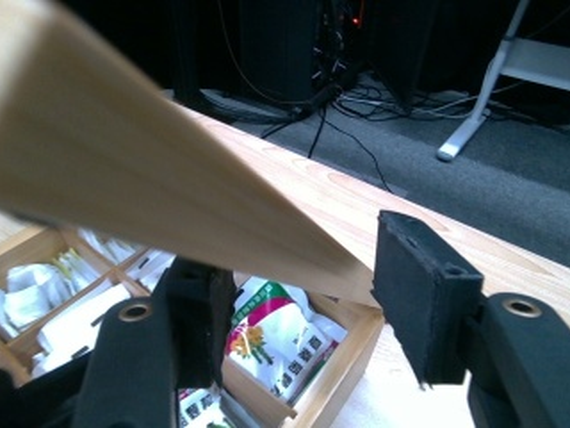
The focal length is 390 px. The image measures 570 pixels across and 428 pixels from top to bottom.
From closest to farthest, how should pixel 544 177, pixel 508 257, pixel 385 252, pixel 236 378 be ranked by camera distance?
pixel 385 252 < pixel 236 378 < pixel 508 257 < pixel 544 177

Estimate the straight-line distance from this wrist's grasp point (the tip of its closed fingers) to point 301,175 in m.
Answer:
0.330

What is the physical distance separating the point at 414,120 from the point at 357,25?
1.846ft

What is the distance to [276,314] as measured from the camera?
236mm

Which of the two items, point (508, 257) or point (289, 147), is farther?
point (289, 147)

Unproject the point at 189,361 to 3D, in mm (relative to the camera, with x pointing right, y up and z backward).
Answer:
(-18, -28, -74)

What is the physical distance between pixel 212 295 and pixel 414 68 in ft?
5.388

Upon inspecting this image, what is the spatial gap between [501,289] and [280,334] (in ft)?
0.692

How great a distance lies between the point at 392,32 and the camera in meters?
1.696

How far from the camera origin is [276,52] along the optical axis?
5.112ft

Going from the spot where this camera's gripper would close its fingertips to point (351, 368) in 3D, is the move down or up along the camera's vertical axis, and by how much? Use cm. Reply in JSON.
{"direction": "down", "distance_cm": 7.4}

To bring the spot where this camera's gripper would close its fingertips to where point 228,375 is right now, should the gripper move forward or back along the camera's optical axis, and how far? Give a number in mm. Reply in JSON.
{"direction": "forward", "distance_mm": 91}

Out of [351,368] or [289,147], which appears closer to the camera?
[351,368]

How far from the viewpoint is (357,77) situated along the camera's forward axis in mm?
2047

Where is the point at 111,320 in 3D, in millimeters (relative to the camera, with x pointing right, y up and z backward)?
(-29, -18, -63)

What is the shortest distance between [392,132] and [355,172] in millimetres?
358

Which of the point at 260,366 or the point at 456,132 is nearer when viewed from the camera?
the point at 260,366

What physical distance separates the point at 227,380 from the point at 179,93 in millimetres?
1594

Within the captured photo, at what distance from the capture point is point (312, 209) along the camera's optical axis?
397 millimetres

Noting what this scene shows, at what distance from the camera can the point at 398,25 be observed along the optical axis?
1.635m

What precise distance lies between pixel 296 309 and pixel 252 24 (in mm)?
1479

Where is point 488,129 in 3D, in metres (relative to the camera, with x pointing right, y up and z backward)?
(0.931, 0.386, -1.789)

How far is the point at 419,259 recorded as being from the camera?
80 mm

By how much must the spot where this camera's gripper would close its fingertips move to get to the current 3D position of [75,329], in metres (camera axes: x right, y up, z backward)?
(-0.125, -0.059, -0.104)

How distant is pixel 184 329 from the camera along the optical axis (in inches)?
2.84

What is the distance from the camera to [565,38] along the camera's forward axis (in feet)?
5.251

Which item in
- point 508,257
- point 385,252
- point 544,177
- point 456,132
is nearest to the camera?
point 385,252
